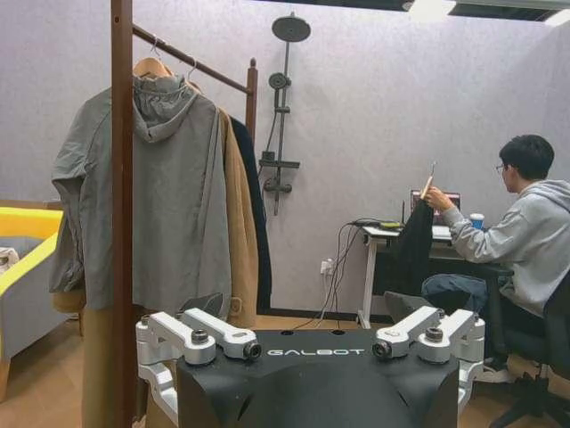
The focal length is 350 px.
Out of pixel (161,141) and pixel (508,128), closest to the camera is pixel (161,141).
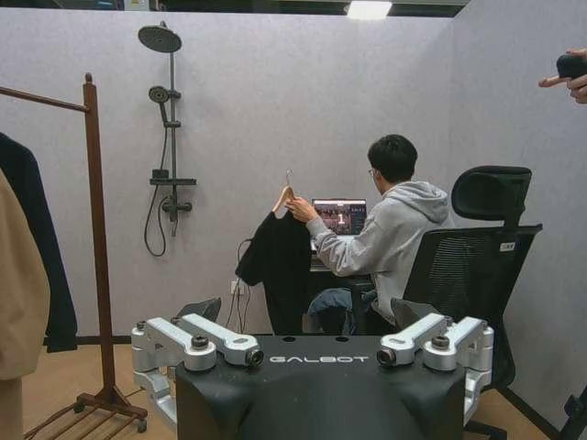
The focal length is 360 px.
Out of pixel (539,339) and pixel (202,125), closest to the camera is pixel (539,339).
